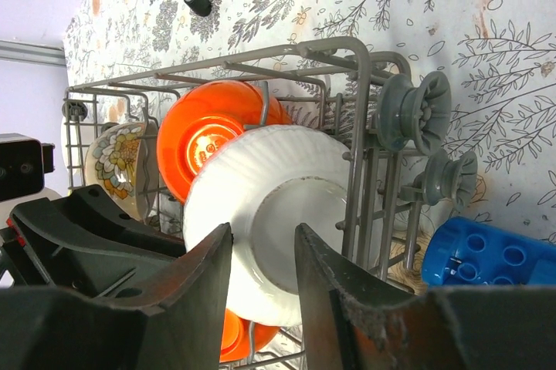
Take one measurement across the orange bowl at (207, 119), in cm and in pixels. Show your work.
True span: about 9.2 cm
Edge pixels: (160, 173), (244, 83)
Apparent span = sqrt((244 - 160)^2 + (173 - 83)^2) = 123 px
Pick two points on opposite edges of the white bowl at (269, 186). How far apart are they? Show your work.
True span: about 9.8 cm
Edge pixels: (254, 320), (273, 126)
Apparent span = sqrt((273 - 254)^2 + (320 - 126)^2) = 195 px
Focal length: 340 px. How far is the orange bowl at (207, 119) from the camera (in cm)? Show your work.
Depth = focal length * true span / apparent span = 340 * 9.2 / 123 = 25.4 cm
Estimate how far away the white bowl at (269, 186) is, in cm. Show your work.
Depth = focal length * true span / apparent span = 340 * 9.8 / 195 = 17.1 cm
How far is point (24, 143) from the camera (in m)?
0.234
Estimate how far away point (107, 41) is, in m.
0.554
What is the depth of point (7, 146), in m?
0.226
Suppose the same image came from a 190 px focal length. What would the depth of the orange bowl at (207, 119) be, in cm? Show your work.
Depth = focal length * true span / apparent span = 190 * 9.2 / 123 = 14.2 cm
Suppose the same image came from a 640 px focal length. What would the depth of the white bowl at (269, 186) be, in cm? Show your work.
Depth = focal length * true span / apparent span = 640 * 9.8 / 195 = 32.2 cm
